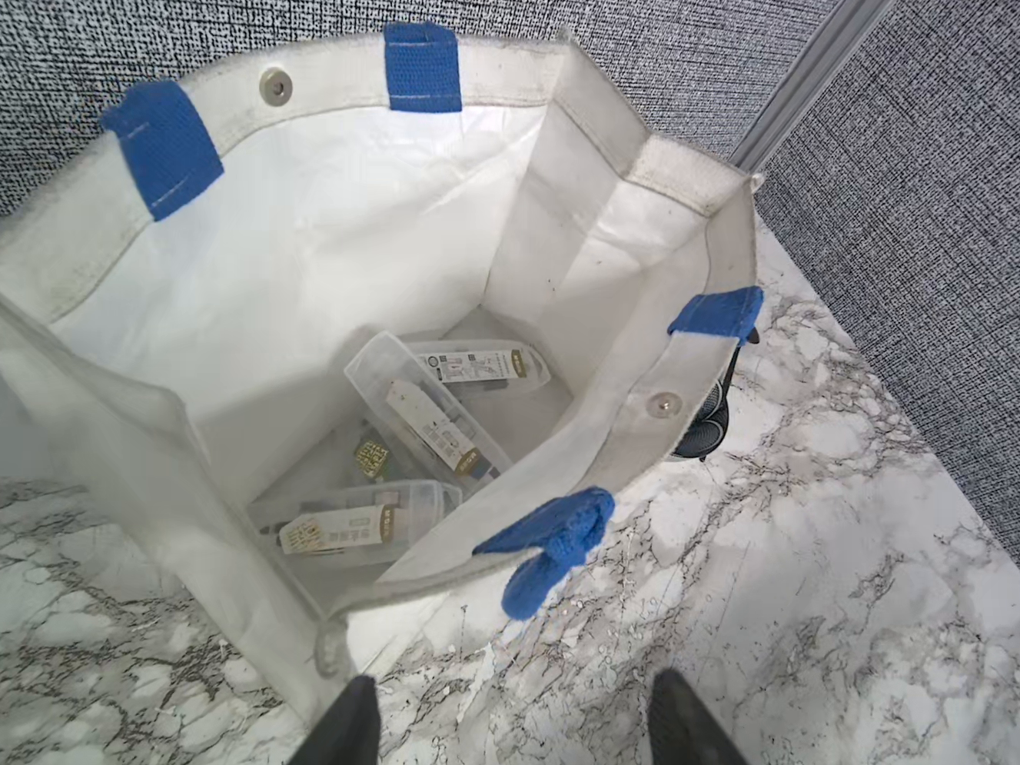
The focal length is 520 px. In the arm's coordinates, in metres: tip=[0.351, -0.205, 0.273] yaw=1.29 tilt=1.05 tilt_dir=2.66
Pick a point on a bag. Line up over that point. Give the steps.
Bag: at (410, 182)
Spot straight below the gripper: (361, 727)
Offset right in the picture ≈ -0.024 m (as if seen from straight overhead; perspective puts the point's pixel right of the landing spot)
Offset up in the picture ≈ 0.252 m
Picture right, in the arm's axes = (cos(yaw), sin(yaw)) = (cos(1.29), sin(1.29)) = (0.277, 0.961)
Picture up, in the arm's axes = (-sin(yaw), cos(yaw)) = (-0.961, 0.277)
Move = offset right × picture right + offset up × picture up = -0.024 × (0.277, 0.961) + 0.252 × (-0.961, 0.277) = (-0.249, 0.047) m
Target = tip + move = (0.351, -0.205) + (-0.249, 0.047) = (0.102, -0.158) m
Length of the move = √((-0.249)² + 0.047²) = 0.253 m
Lined up before moving (within 0.02 m)? 0.253 ≥ 0.02, so no
